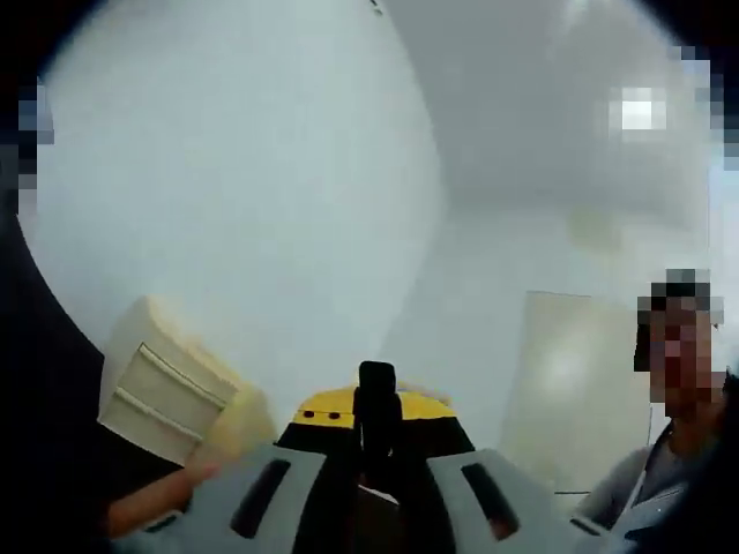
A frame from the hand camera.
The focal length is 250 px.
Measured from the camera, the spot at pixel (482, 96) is 94.4 centimetres away.
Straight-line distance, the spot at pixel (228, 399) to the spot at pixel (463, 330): 82.0 centimetres.
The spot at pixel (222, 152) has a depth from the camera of 36.6 centimetres.
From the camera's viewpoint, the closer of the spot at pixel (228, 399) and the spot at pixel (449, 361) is the spot at pixel (228, 399).
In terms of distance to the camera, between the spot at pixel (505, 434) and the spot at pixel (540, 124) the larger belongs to the spot at pixel (540, 124).
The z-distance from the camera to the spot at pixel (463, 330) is 86.6 centimetres.
